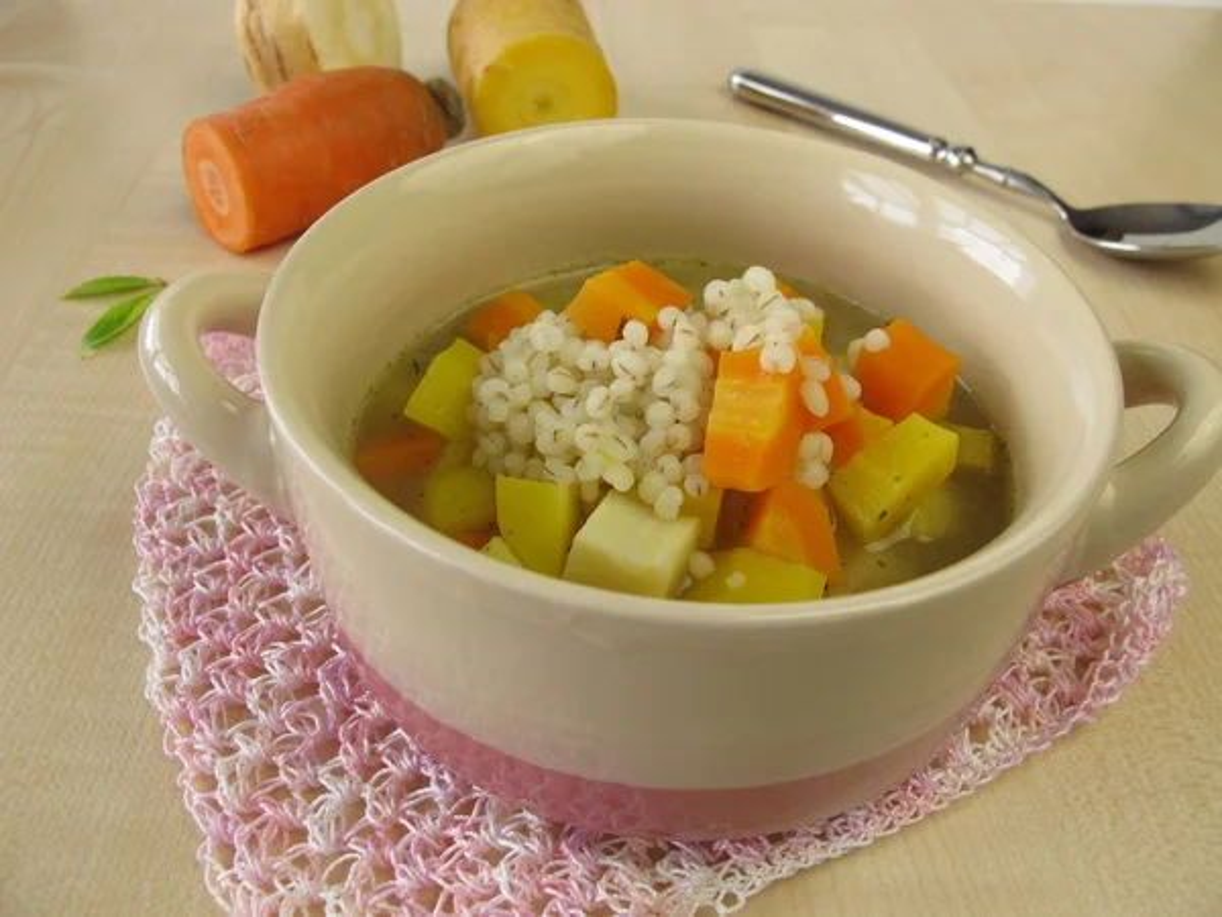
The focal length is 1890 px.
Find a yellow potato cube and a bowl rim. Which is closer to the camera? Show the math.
Yellow potato cube: pixel (756, 579), depth ~ 28.0 cm
Bowl rim: pixel (658, 606), depth ~ 23.8 cm
Comparison: 23.8 < 28.0
Closer: bowl rim
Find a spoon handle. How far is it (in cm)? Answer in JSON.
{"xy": [876, 131], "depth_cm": 50.2}
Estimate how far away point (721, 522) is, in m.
0.294
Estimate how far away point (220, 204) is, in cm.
44.1
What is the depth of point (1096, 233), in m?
0.459
